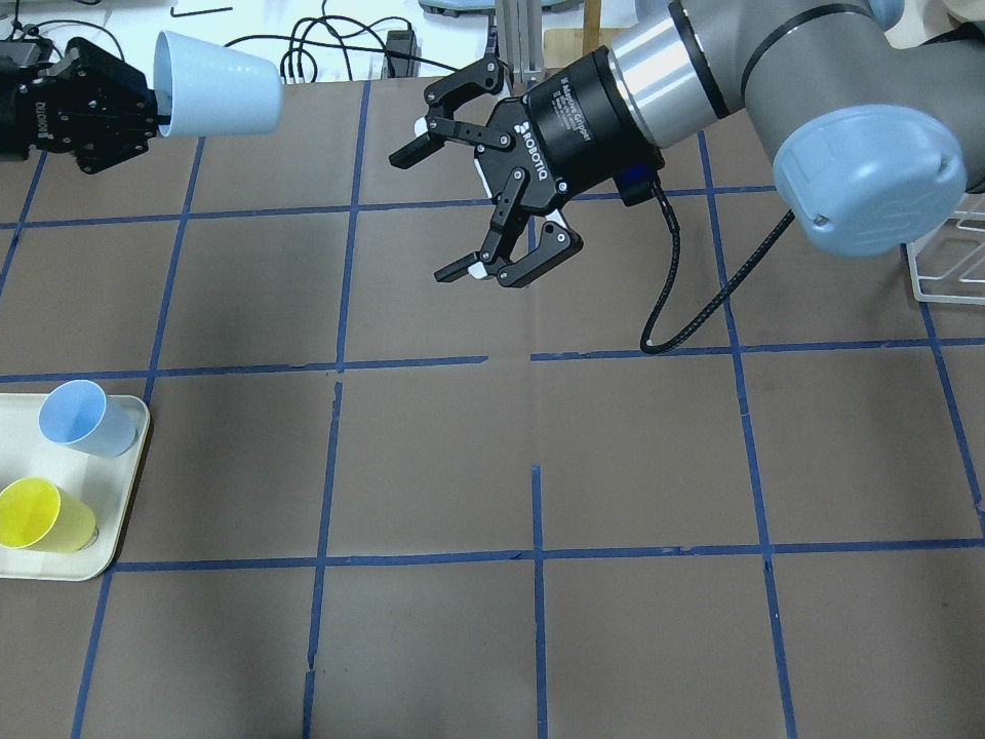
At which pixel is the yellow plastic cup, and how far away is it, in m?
(28, 512), 0.796 m
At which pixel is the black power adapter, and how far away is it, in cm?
(401, 57), 118.5 cm
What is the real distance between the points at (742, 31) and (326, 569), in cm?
65.9
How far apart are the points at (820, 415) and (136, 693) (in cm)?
80.6
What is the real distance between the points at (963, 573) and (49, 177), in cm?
128.6
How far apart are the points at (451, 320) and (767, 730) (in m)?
0.568
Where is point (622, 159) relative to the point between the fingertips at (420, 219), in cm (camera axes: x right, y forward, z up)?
13.6, -7.5, 2.1
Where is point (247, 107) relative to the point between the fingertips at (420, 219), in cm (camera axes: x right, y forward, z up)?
-13.8, 3.3, 9.4
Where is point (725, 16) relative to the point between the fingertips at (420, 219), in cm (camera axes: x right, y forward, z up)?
18.5, -12.8, 8.4
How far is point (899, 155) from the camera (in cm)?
31.7
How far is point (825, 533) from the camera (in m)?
0.776
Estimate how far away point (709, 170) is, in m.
0.986
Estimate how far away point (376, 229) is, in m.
0.979
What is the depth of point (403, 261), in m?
0.951
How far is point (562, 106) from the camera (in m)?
0.435
